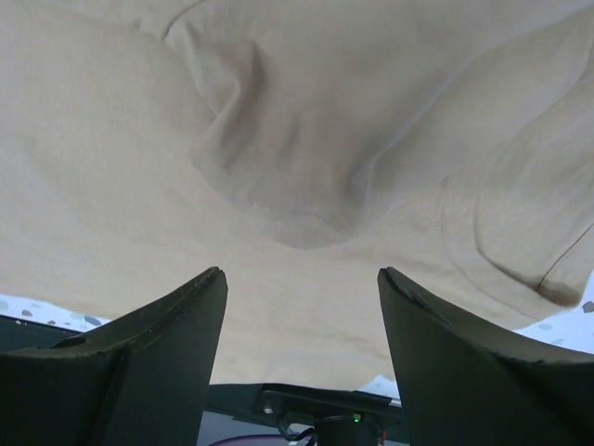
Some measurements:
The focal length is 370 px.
Q: Between the point at <567, 147> and the point at <544, 329>, which is further from where the shot was taken? Reply in plain English.
A: When the point at <544, 329> and the point at <567, 147> are compared by camera distance, the farther is the point at <544, 329>.
Q: Are the camera and the point at <224, 247> separated by more than 600 millimetres?
A: no
Q: how far is the point at <517, 41> from the point at <567, 147> in real life
(Unit: mm) Reply in plain English.
A: The point at <567, 147> and the point at <517, 41> sit about 60 millimetres from each other.
Q: Measured from the camera, is the point at <250, 72> farther than the point at <62, 139>?
A: no
Q: Assess if the point at <517, 41> is at a larger distance from the camera than the point at <26, 234>.
A: no
